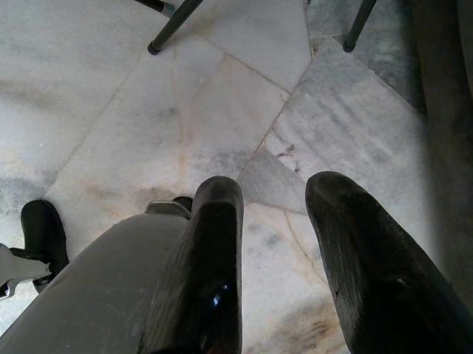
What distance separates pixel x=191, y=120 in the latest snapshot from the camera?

62.7 cm

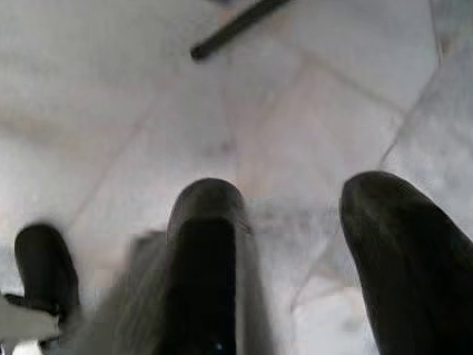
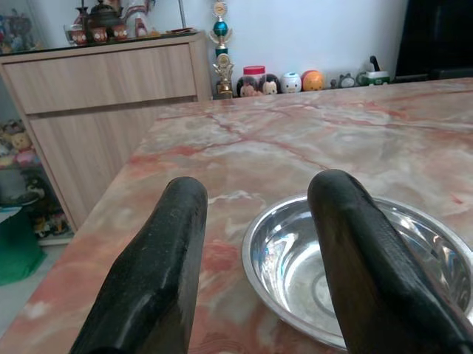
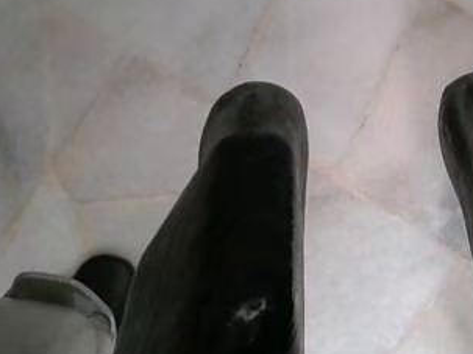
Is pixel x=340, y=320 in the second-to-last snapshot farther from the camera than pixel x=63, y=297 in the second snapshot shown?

no

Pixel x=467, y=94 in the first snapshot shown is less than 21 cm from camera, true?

no

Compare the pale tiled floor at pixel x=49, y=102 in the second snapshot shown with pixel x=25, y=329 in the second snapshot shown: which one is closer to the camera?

pixel x=25, y=329 in the second snapshot shown

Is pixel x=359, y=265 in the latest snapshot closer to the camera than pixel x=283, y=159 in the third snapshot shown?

no

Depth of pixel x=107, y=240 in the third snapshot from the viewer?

31.1 cm

